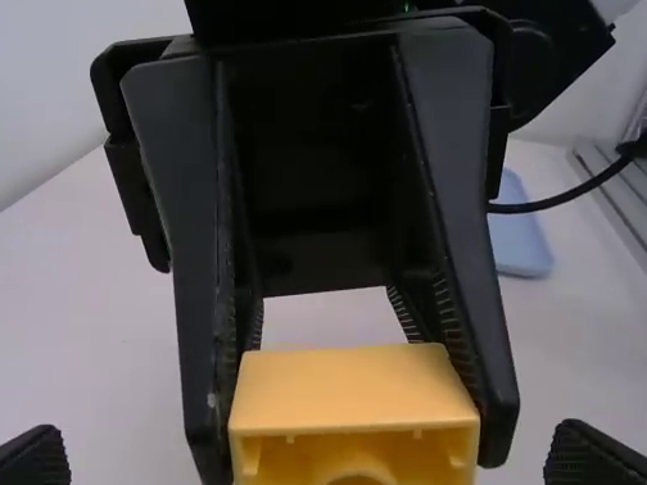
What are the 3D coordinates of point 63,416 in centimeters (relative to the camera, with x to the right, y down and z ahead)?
(-16.4, 11.0, 30.4)

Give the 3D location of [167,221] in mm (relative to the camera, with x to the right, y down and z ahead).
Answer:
(-25, -3, 80)

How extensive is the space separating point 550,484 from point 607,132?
0.87 metres

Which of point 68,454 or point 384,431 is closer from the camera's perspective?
point 384,431

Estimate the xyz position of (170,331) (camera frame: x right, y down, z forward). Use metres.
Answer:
(-0.119, 0.069, 0.381)

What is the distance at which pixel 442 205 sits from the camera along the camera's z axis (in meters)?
0.08

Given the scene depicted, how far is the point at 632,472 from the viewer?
7.1cm

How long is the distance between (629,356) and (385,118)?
41.0cm

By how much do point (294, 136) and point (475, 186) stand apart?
5.2 centimetres

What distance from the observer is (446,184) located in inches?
3.27

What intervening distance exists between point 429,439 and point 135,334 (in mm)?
350

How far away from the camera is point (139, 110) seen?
9.5 cm

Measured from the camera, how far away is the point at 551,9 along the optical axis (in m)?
0.19

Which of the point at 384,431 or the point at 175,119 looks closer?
the point at 384,431

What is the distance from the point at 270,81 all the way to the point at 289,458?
0.08 m

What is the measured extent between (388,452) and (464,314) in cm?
2.1

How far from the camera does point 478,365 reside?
0.07 meters

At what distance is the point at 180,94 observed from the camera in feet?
0.32

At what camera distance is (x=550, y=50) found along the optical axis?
19.0 cm

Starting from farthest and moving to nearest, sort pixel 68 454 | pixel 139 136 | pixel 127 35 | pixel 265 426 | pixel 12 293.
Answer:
pixel 127 35, pixel 12 293, pixel 68 454, pixel 139 136, pixel 265 426

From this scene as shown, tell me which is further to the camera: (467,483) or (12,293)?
(12,293)

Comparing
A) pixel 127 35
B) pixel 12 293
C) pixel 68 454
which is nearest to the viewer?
pixel 68 454

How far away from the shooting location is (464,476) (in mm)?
64
